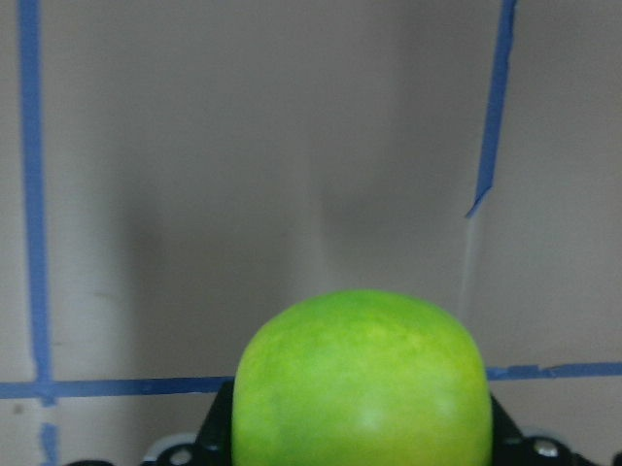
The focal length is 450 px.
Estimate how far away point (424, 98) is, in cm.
24.6
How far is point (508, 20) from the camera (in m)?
0.25
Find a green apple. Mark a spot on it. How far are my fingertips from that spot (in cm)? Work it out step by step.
Where the fingertips would meet: at (348, 396), depth ≈ 16.0 cm
Green apple: at (360, 378), depth ≈ 13.0 cm
Forward = object depth - fingertip depth = 13.0 - 16.0 = -3.0 cm
Right of the fingertips ≈ 0.1 cm
Down from the fingertips ≈ -1.6 cm
Total distance = √(forward² + right² + down²) = √((-3.0)² + 0.1² + (-1.6)²) = 3.4 cm
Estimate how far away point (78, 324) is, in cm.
24.4
